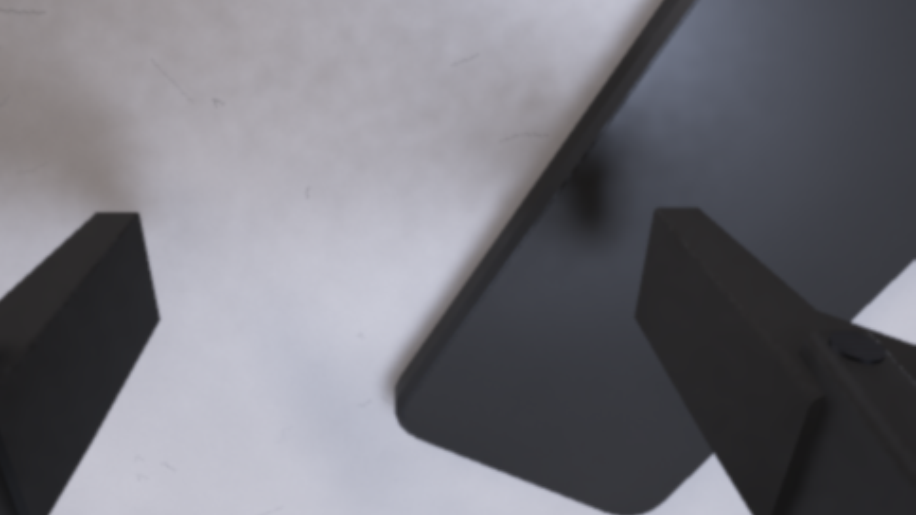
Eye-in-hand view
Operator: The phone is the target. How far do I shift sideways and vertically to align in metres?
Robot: I'd say 0.056 m to the right and 0.017 m up.
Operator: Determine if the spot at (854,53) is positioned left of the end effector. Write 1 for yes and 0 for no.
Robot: 0
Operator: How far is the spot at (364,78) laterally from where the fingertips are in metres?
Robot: 0.006 m to the left to line up with the spot at (364,78).
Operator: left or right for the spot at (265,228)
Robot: Should be left.
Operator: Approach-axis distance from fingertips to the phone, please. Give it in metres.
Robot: That'd be 0.018 m.
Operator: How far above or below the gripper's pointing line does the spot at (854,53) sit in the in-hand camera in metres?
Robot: The spot at (854,53) is 0.030 m up.
